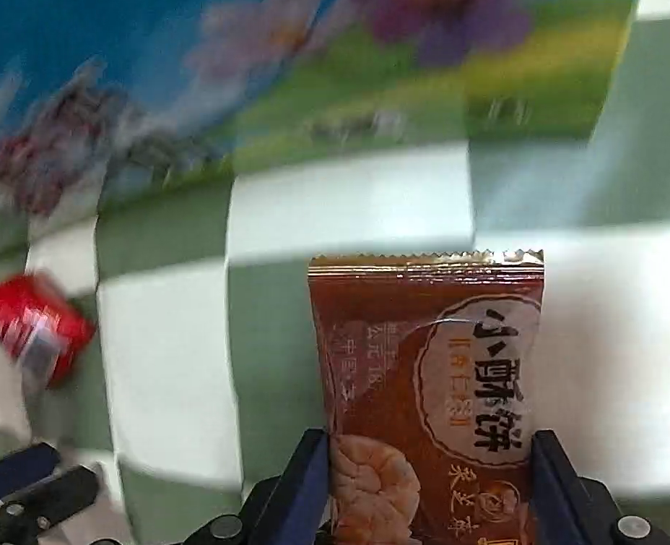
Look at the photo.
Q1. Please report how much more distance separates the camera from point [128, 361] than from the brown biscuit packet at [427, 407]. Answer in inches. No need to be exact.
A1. Approximately 3 in.

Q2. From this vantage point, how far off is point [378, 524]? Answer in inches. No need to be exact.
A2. Approximately 4 in.

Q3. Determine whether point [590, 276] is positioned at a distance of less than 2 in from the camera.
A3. Nope.

